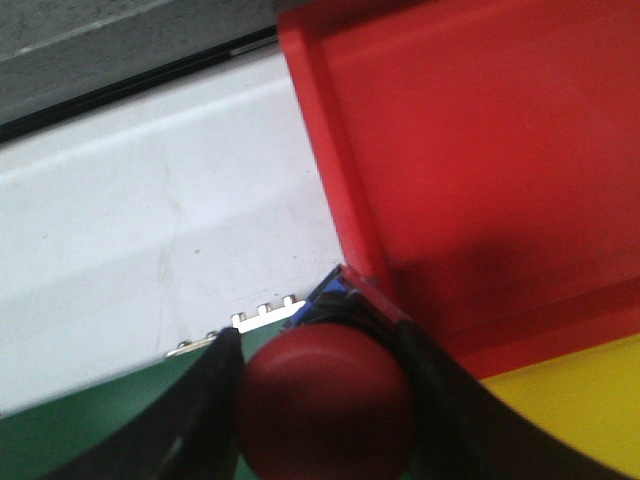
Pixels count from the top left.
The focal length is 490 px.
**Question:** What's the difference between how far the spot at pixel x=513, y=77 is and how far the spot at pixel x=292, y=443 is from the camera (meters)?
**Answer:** 0.224

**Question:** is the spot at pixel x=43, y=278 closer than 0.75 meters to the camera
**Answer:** Yes.

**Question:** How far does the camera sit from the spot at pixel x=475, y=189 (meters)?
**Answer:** 0.303

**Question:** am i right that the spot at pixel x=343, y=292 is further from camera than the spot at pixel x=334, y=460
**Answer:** Yes.

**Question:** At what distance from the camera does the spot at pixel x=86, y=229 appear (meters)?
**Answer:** 0.339

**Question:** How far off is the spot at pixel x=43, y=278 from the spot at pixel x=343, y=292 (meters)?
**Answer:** 0.282

